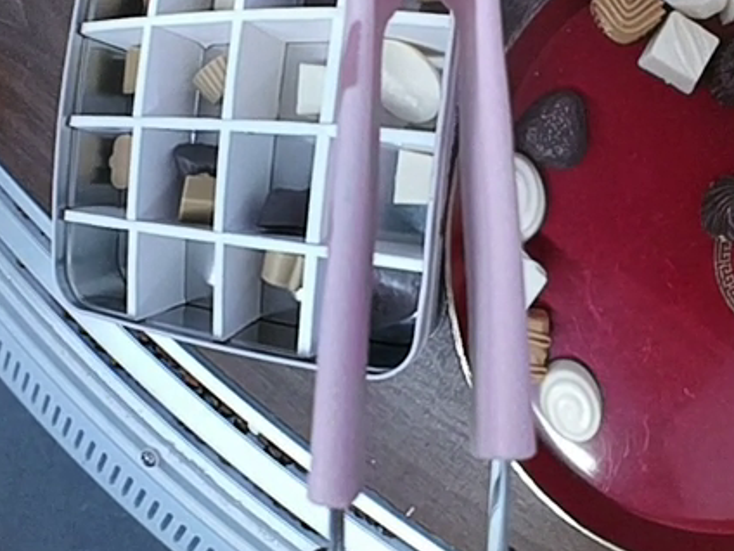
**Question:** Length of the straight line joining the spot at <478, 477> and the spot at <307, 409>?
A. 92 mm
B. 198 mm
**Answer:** A. 92 mm

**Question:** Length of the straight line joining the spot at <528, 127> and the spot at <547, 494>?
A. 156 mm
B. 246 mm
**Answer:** A. 156 mm

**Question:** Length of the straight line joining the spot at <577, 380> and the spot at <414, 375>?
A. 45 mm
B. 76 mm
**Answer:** B. 76 mm

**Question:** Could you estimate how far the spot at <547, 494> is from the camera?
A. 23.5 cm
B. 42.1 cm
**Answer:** A. 23.5 cm

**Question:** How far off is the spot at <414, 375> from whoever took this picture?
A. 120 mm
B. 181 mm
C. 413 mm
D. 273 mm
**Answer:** D. 273 mm

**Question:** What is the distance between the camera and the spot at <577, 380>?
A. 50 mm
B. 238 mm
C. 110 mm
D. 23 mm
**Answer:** B. 238 mm

